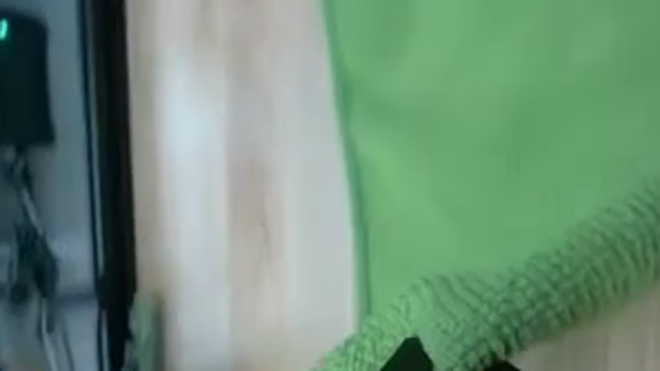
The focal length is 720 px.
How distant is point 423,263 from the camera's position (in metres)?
0.261

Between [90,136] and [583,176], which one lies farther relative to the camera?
[90,136]

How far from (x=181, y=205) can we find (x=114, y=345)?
101 mm

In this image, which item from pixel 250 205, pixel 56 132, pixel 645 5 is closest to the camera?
pixel 645 5

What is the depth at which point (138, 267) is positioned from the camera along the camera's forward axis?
1.372 ft

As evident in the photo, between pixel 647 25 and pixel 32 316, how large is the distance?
3455 mm

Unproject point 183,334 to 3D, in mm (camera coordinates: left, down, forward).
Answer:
(78, 80, 385)

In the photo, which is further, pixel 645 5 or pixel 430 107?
pixel 430 107

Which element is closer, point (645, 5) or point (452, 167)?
point (645, 5)

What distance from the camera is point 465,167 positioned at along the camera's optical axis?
259mm

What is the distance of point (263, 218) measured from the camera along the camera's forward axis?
32.3 centimetres

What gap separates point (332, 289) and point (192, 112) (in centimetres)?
12.5

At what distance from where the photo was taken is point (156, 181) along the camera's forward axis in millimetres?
394

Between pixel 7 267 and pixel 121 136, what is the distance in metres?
3.173

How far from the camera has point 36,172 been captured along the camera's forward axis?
2982mm

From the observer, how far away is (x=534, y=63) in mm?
239

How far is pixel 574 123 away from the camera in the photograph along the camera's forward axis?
0.755ft

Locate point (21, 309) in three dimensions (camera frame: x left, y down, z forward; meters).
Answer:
(1.390, 0.567, 3.280)

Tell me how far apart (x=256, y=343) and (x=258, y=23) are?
5.67 inches

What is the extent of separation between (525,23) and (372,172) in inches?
3.02

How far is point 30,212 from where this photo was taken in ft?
10.113

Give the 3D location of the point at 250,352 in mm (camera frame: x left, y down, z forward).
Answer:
(38, 79, 339)

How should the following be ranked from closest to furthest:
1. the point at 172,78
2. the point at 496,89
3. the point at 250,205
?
the point at 496,89 → the point at 250,205 → the point at 172,78
